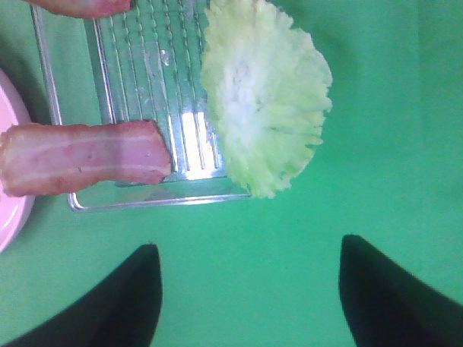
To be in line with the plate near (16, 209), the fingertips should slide 7.0 in left.
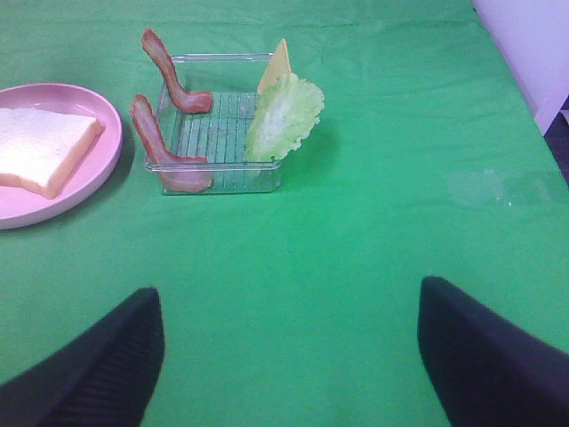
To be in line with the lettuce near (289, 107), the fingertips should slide 0.5 in right.
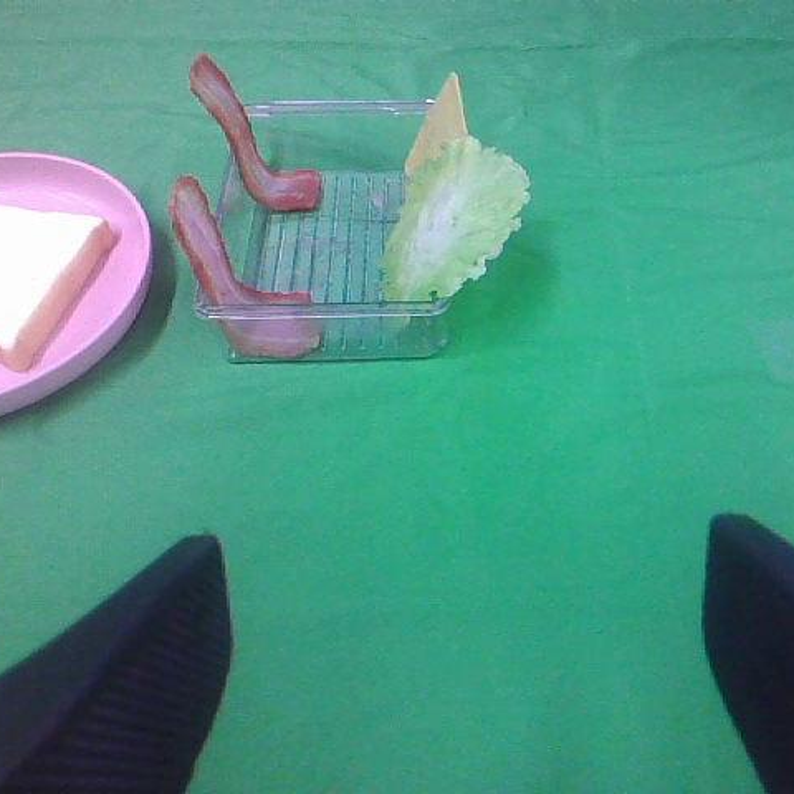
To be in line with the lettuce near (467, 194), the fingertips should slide 0.6 in right.
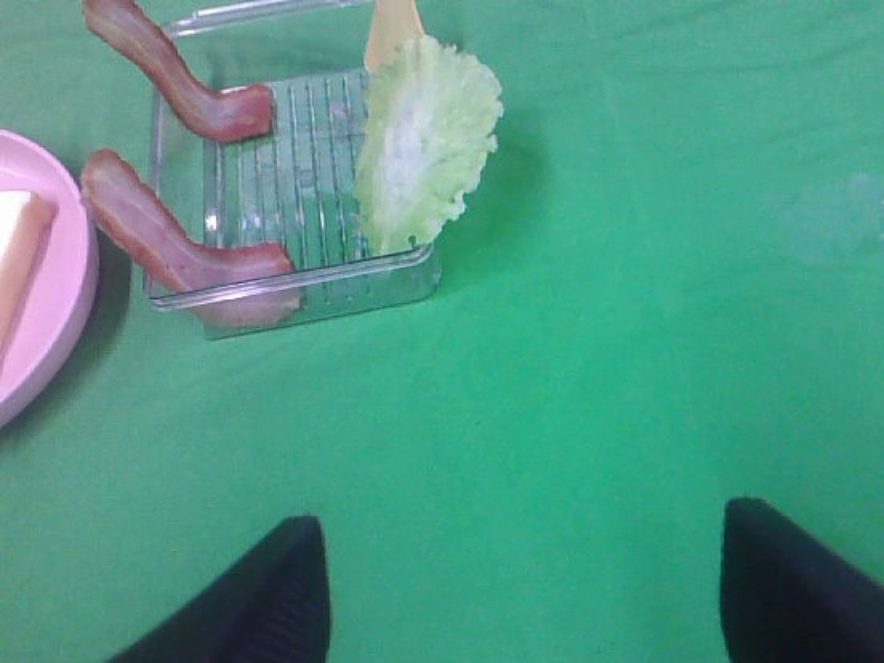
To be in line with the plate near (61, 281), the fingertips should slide 8.9 in left.
